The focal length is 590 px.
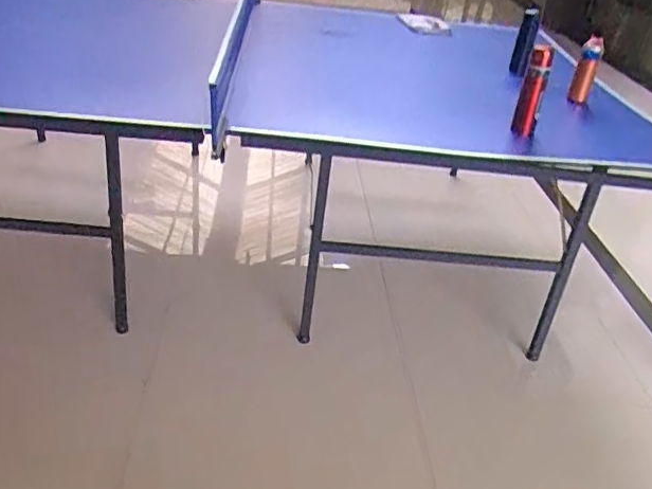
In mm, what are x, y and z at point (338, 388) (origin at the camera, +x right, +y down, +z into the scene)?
(36, 429, 1765)

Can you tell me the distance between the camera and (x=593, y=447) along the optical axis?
1.596 metres

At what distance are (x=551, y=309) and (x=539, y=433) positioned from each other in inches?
13.60

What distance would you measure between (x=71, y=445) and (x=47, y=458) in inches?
2.95

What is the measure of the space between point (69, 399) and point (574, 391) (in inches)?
58.05

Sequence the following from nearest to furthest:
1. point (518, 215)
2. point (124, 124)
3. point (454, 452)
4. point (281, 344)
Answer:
point (124, 124)
point (454, 452)
point (281, 344)
point (518, 215)

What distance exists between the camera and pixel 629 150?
167.9cm

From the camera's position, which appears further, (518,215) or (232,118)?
(518,215)

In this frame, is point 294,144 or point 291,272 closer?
point 294,144

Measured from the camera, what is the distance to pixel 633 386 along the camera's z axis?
5.464 ft

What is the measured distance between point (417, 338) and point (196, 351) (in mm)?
697

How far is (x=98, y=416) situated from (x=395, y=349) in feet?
2.997

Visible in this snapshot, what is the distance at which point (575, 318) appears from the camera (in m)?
1.770

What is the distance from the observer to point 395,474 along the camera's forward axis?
169.0 cm

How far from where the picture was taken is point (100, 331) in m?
1.699

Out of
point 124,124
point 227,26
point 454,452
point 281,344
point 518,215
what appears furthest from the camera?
point 518,215

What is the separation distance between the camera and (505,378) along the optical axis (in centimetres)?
172.1

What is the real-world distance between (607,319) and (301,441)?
968mm

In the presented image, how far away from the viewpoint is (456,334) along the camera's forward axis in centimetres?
173.8

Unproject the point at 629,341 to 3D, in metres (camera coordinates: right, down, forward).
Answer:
(0.866, 0.277, 1.722)

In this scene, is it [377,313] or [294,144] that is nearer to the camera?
[294,144]

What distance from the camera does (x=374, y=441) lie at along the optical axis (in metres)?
1.714

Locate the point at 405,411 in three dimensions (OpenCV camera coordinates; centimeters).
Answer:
(23.0, 48.0, 171.7)
